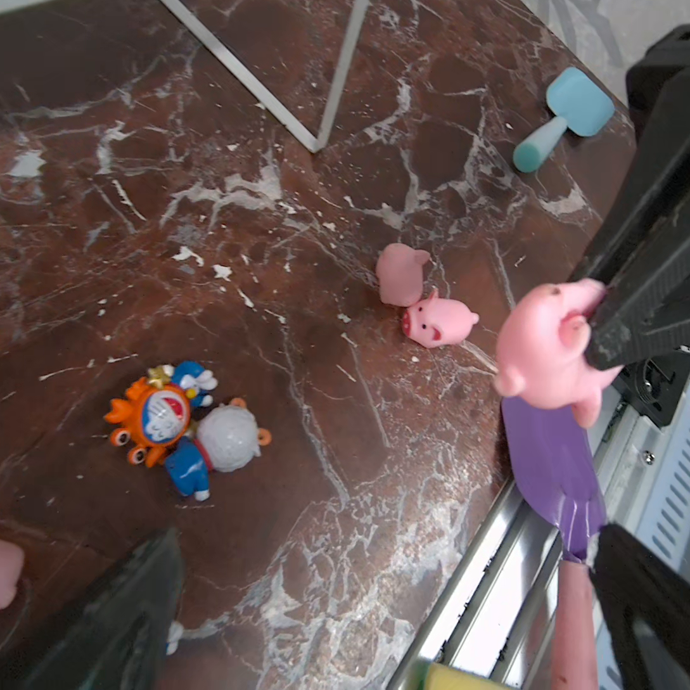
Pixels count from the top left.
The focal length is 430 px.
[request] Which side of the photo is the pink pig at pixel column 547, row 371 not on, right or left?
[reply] Left
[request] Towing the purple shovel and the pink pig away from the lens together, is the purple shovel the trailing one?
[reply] No
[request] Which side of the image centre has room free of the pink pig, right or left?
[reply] Left
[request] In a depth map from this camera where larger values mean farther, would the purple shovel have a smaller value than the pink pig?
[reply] No
